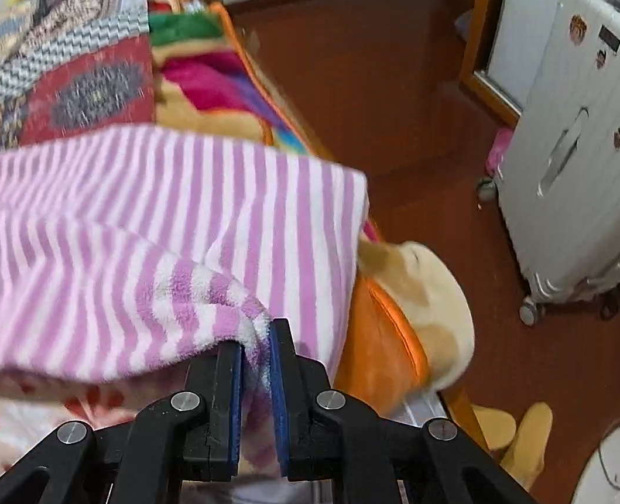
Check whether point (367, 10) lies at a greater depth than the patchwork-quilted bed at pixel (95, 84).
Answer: yes
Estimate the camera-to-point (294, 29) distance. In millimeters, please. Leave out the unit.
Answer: 1368
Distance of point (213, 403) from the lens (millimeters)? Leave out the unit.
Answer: 77
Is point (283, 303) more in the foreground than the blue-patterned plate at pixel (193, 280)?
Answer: blue-patterned plate not visible
